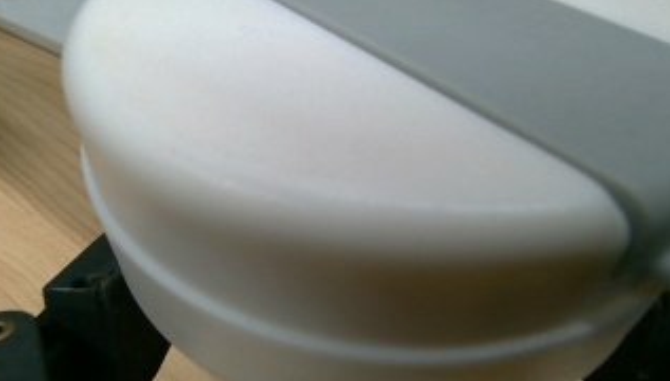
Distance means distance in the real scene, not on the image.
Euclidean distance the spot at (170, 73) to the spot at (165, 85) - 0.2 cm
the spot at (165, 85) depth estimate - 5.0 cm
closer one (the spot at (563, 117), the spot at (58, 240)) - The spot at (563, 117)
sensor-to-spot at (406, 202) distance - 4.1 cm
